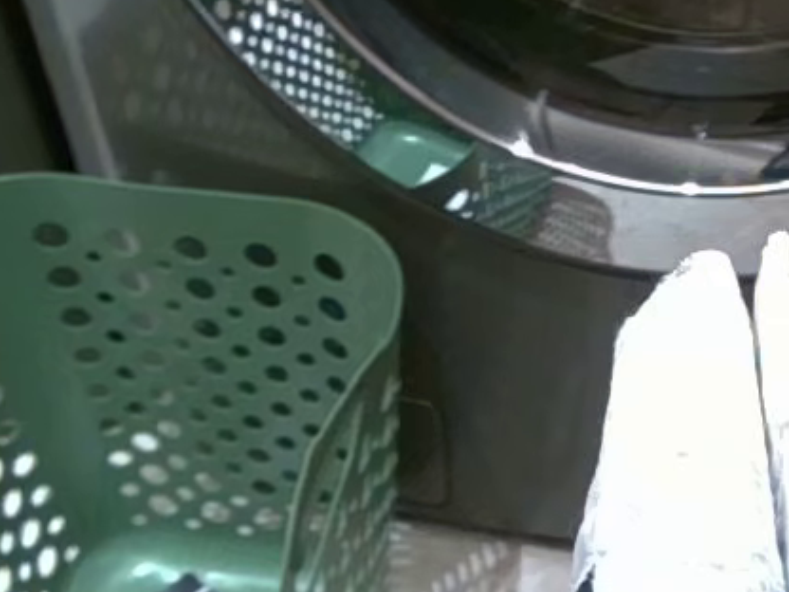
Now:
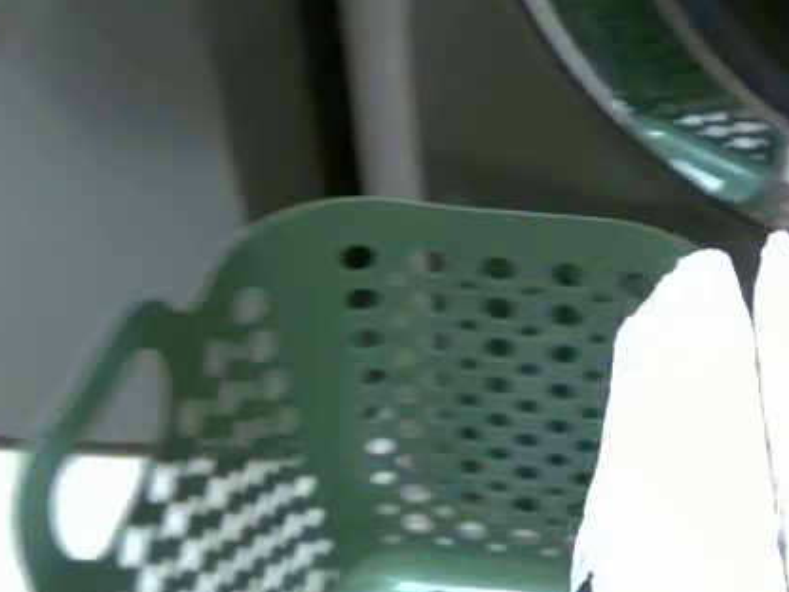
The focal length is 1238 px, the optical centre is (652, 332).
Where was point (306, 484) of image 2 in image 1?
[24, 462]
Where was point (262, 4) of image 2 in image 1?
out of view
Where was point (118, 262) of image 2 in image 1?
out of view
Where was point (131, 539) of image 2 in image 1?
out of view
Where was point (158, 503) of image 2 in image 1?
out of view
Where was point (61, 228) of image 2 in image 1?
out of view
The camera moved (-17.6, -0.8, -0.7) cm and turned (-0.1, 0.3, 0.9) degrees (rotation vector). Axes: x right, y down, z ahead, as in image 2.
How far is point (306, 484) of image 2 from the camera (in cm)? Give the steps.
In image 1: (24, 462)
Lens distortion: small
Corrected for the turn = (24, 462) rotated by (0.1, -0.3, -0.9) degrees = (18, 470)
Shift in x = 18 - 306 = -288 px
Pixels from centre = 18 - 652 = -634 px
Depth = (focal length * move right - pixels from centre * move ahead) / shift = (1238 * (-17.6) - (-634) * (-0.7)) / (-288) = (-21788.8 - 443.8) / (-288) = -22232.6 / (-288) = 77.2 cm
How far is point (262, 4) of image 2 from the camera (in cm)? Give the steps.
In image 1: out of view, so can't triangulate
Depth by eye ~ 66.6 cm
